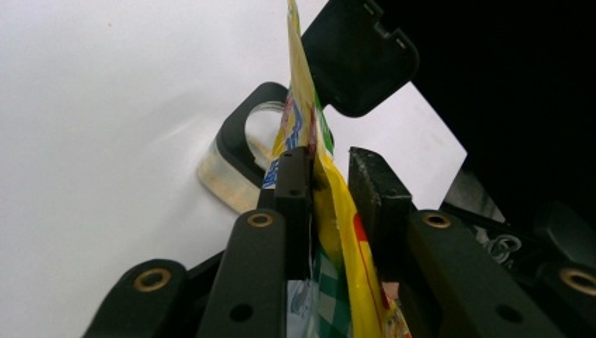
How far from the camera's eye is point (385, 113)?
41.1 centimetres

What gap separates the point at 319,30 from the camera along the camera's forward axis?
207 mm

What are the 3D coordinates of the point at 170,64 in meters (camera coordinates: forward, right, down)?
(0.283, -0.119, -0.098)

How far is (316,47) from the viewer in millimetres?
215

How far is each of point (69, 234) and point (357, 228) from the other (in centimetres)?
21.5

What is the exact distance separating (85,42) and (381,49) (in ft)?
0.784

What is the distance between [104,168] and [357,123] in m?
0.271

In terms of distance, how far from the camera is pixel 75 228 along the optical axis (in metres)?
0.209

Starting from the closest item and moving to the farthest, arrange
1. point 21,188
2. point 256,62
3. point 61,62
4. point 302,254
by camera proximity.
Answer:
1. point 302,254
2. point 21,188
3. point 61,62
4. point 256,62

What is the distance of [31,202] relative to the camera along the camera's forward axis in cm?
20.2

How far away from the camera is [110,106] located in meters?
0.246

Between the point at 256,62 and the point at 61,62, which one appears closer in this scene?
the point at 61,62

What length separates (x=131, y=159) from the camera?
0.240 meters

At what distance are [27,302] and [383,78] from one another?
266 mm

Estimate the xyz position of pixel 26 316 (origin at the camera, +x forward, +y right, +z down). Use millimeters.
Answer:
(184, -165, 89)

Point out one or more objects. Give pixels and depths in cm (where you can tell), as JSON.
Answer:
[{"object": "container", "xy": [235, 151], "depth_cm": 19.7}, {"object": "bag", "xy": [336, 211]}]

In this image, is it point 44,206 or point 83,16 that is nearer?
point 44,206

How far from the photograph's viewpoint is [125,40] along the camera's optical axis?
0.269 metres
